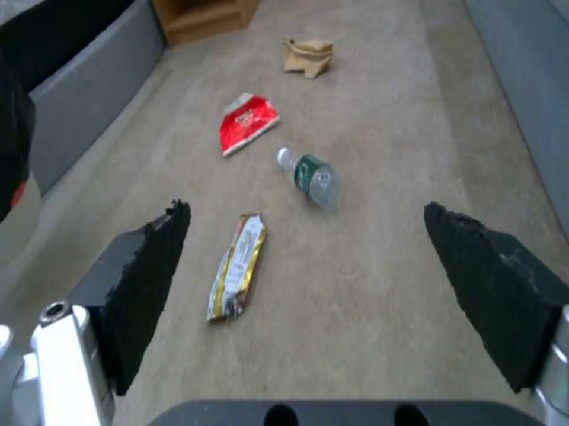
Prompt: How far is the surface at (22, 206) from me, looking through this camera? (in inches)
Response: 17.1in

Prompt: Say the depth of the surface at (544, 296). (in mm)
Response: 72mm

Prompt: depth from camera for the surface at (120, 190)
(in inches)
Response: 31.1in

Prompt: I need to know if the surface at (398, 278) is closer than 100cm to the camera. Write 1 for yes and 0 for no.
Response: 1

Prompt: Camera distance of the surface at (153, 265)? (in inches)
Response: 3.7in

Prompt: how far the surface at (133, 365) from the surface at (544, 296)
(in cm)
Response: 11.1cm

